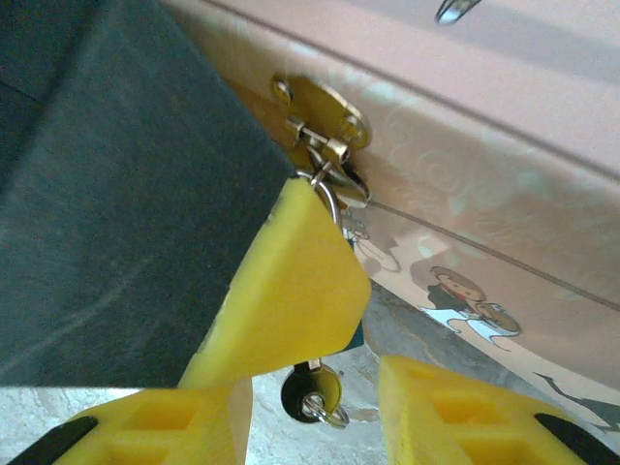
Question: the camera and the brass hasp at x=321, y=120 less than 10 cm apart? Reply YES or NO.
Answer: YES

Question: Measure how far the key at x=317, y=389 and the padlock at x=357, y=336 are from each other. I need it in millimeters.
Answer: Roughly 16 mm

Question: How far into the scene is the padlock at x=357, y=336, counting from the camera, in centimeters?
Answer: Roughly 8.5 cm

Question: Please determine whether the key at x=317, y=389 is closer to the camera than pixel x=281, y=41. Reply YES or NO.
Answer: NO

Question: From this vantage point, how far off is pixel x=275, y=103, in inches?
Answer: Roughly 2.9 in

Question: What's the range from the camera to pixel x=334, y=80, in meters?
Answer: Roughly 0.061 m

